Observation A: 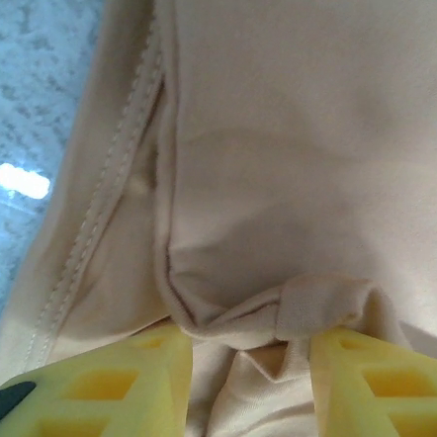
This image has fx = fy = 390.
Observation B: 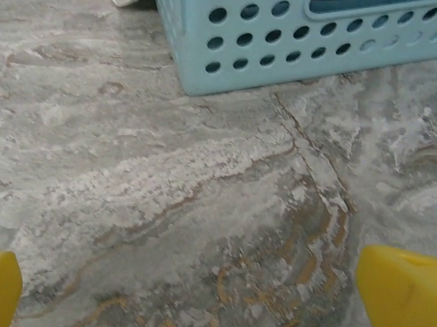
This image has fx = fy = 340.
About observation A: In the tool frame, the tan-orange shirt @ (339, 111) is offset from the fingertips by 1.9 cm to the right, 5.3 cm up and 1.6 cm forward.
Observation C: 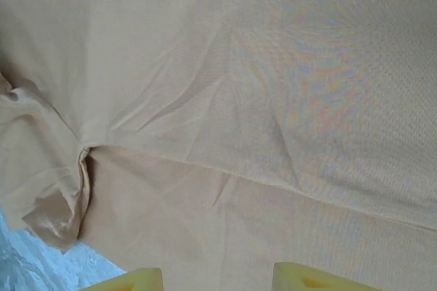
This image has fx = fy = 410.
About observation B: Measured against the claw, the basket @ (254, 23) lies right.
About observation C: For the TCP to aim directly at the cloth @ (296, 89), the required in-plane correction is 3.9 cm to the right and 0.7 cm up.
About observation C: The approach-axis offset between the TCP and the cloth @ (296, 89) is 11.4 cm.
